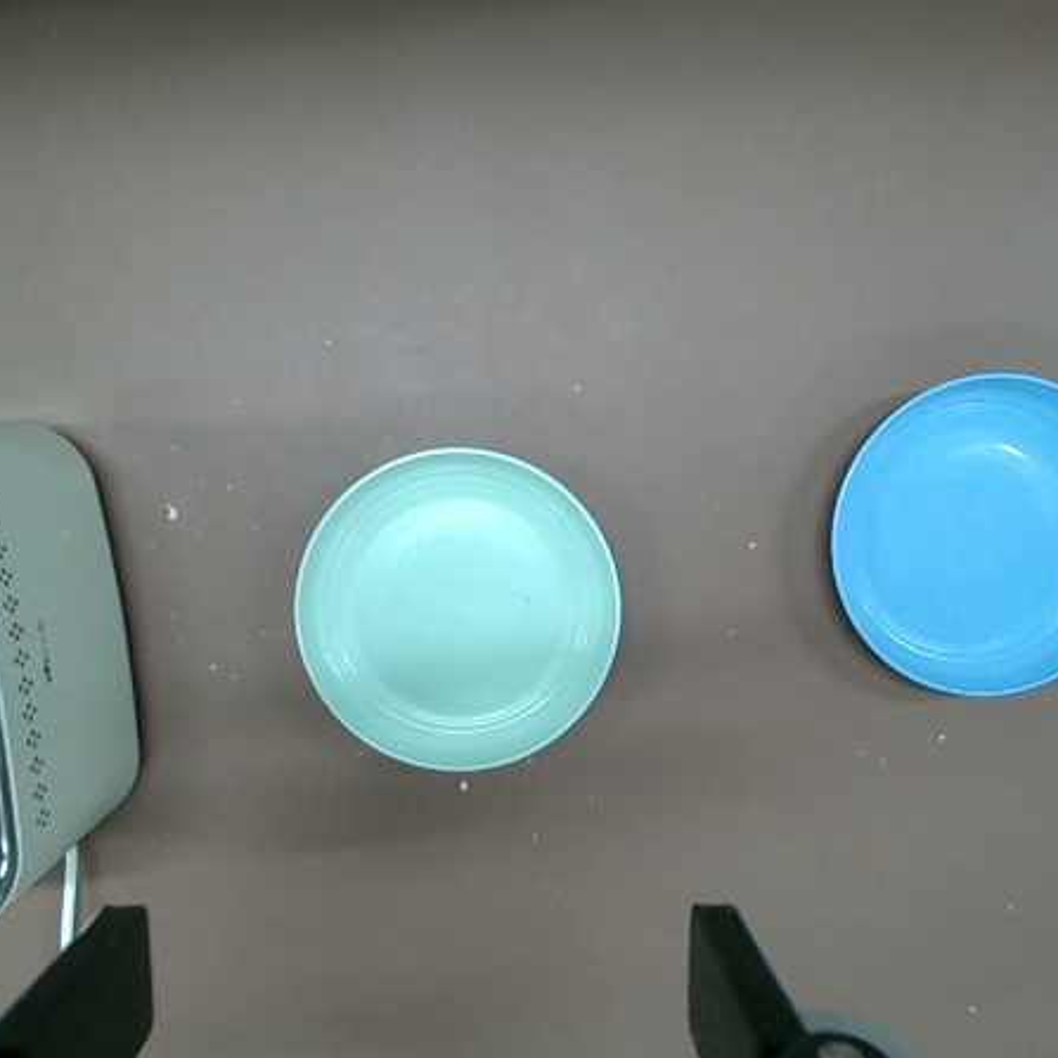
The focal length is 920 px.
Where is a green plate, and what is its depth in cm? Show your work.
Pixel: (460, 585)
Endpoints: (297, 610), (618, 610)
Size in the image = 618 − 297 = 321 px
True size ≈ 19.7 cm
Depth = focal length × true size / size in the image = 920 × 19.7 / 321 = 56.5 cm
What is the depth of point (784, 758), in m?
0.597
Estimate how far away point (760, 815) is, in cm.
60.1
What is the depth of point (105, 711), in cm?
52.8
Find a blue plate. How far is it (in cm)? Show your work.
Pixel: (990, 531)
Endpoints: (991, 375), (991, 694)
Size in the image = 694 − 375 = 319 px
True size ≈ 19.8 cm
Depth = focal length × true size / size in the image = 920 × 19.8 / 319 = 57.1 cm
